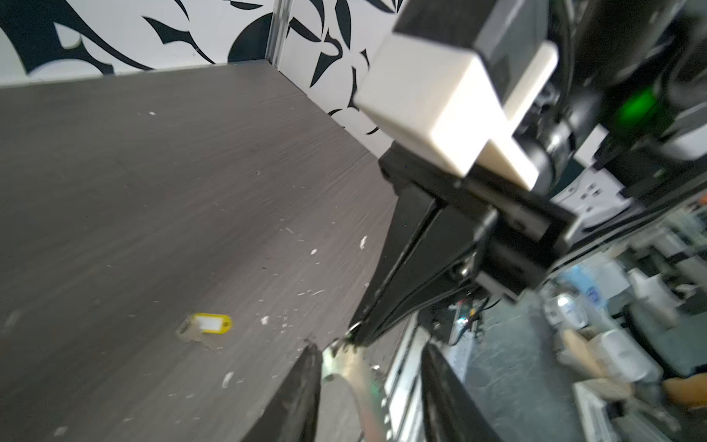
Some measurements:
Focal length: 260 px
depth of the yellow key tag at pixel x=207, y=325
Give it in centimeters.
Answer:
Roughly 35.0 centimeters
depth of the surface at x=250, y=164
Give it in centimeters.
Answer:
Roughly 53.6 centimeters
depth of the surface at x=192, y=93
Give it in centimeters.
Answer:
Roughly 58.3 centimeters
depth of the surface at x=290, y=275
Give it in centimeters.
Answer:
Roughly 43.6 centimeters
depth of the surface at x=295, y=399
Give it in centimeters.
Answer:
Roughly 7.4 centimeters
